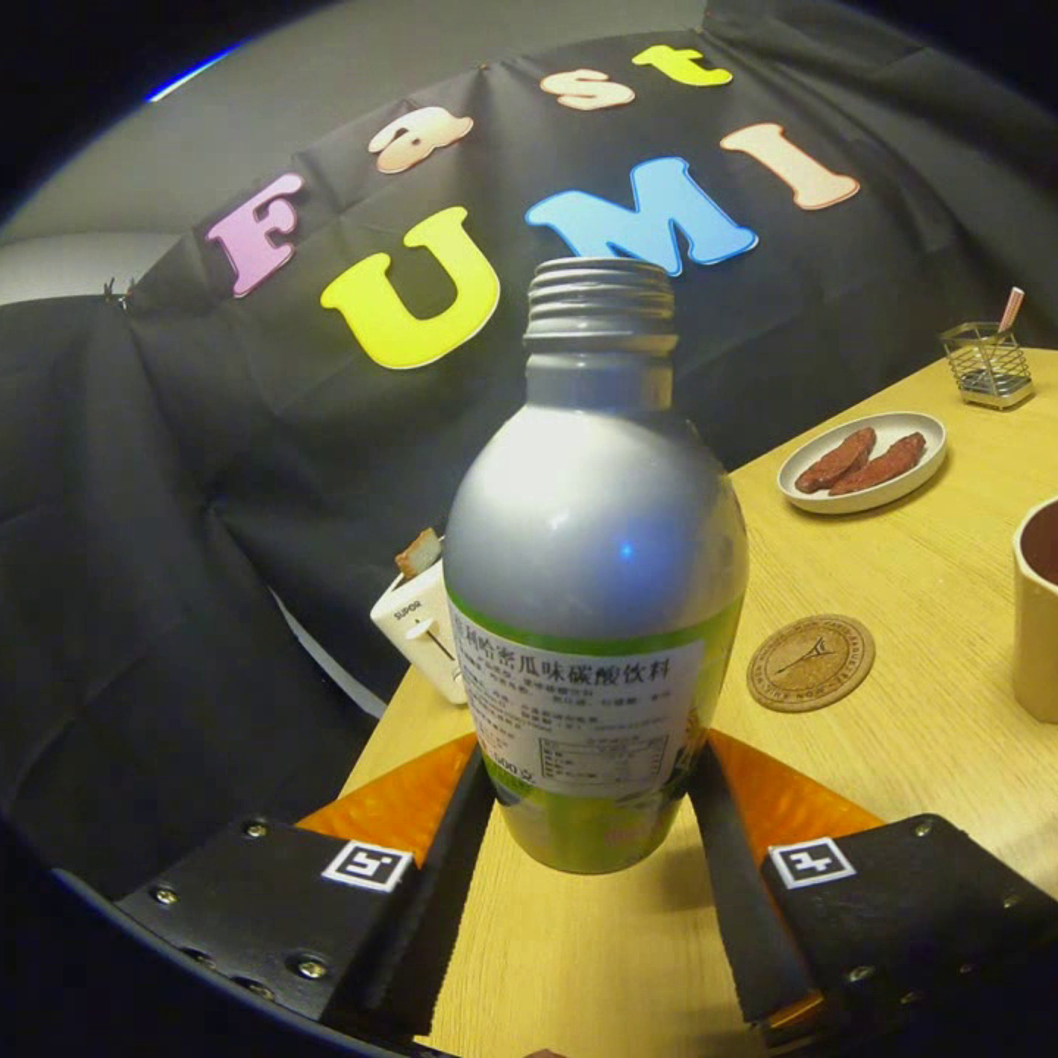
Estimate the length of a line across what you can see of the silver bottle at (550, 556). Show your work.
Real size: about 5.5 cm
Endpoints: (445, 536), (742, 595)
Size in the image = sqrt((742 - 445)^2 + (595 - 536)^2) = 303 px
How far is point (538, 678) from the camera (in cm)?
8.2
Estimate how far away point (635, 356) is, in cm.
7.6
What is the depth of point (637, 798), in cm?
10.3
